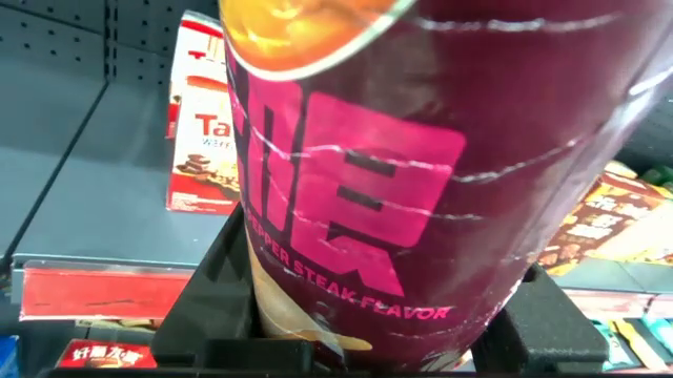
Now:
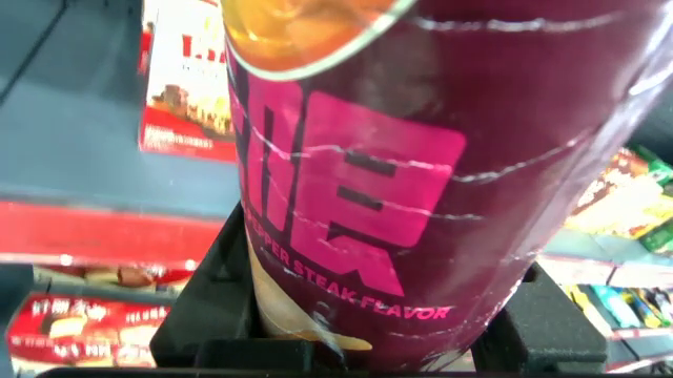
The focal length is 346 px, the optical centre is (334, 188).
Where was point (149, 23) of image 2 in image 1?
[176, 96]
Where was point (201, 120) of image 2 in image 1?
[220, 182]
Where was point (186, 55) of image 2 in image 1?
[206, 130]
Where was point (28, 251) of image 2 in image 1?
[72, 310]
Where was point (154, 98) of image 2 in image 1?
[179, 166]
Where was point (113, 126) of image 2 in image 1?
[144, 190]
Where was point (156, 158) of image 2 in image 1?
[181, 216]
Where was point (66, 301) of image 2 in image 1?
[104, 348]
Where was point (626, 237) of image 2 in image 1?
[661, 265]
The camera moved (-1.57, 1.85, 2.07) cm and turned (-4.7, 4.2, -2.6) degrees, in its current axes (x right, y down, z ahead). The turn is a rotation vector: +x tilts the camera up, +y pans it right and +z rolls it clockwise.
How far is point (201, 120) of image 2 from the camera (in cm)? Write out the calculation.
Same point in image 1: (220, 182)
Lens distortion: small
Corrected for the turn = (220, 182) rotated by (4.7, -4.2, 2.6) degrees = (191, 147)
Parallax in y = 147 - 120 = 27 px
Pixels from centre = 147 - 188 = -41 px
Depth = (focal length * move down - pixels from centre * move ahead) / parallax = (346 * 1.85 - (-41) * 2.07) / 27 = (640.1 - (-84.87)) / 27 = 724.97 / 27 = 26.9 cm
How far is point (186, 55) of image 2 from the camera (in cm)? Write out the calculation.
Same point in image 1: (206, 130)
Lens distortion: small
Corrected for the turn = (206, 130) rotated by (4.7, -4.2, 2.6) degrees = (177, 91)
Parallax in y = 91 - 55 = 36 px
Pixels from centre = 91 - 188 = -97 px
Depth = (focal length * move down - pixels from centre * move ahead) / parallax = (346 * 1.85 - (-97) * 2.07) / 36 = (640.1 - (-200.79)) / 36 = 840.89 / 36 = 23.4 cm
